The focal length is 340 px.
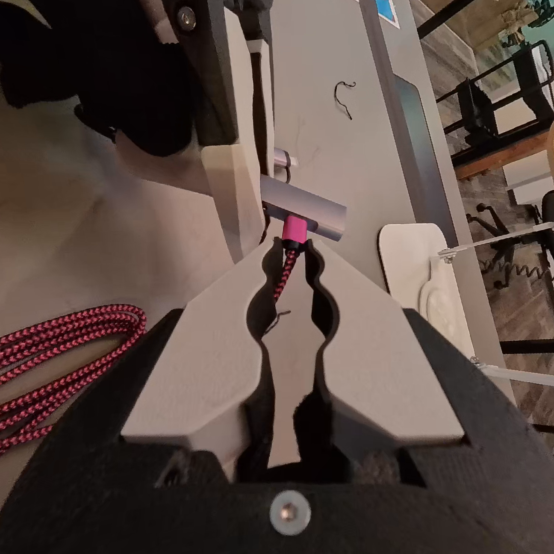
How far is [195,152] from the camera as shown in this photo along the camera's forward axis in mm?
138

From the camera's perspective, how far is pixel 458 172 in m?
2.483

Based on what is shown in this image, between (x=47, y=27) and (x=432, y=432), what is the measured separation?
18.3 centimetres

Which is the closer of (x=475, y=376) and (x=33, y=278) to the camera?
(x=475, y=376)

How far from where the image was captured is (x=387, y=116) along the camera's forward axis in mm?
431

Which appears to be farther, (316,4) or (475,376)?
(316,4)

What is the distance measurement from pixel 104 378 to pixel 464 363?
0.262ft

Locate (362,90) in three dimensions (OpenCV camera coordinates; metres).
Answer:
(0.101, -0.218, 0.398)

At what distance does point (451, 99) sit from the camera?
2.802 m

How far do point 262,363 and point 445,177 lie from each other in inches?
21.31

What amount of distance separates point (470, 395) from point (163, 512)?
0.197 ft

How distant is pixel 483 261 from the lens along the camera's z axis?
2541mm

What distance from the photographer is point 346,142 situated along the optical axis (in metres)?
0.354

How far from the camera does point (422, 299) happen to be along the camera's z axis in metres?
0.377

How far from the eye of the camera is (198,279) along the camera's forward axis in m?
0.215

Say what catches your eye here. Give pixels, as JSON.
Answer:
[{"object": "braided cable", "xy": [285, 275]}]

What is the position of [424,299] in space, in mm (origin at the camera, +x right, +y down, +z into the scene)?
(167, 25, 379)
